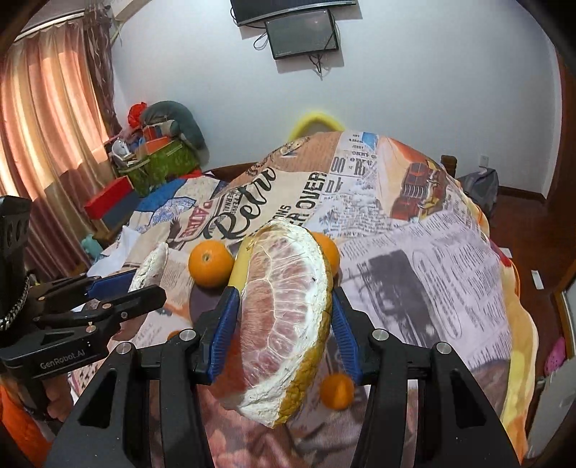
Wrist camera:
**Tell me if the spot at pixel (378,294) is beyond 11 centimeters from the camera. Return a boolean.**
True

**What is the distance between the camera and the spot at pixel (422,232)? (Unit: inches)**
11.9

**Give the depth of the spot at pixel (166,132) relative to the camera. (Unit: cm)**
136.8

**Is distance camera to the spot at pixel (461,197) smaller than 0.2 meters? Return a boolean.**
False

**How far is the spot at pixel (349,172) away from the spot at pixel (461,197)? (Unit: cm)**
28.4

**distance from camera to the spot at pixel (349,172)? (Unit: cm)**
49.9

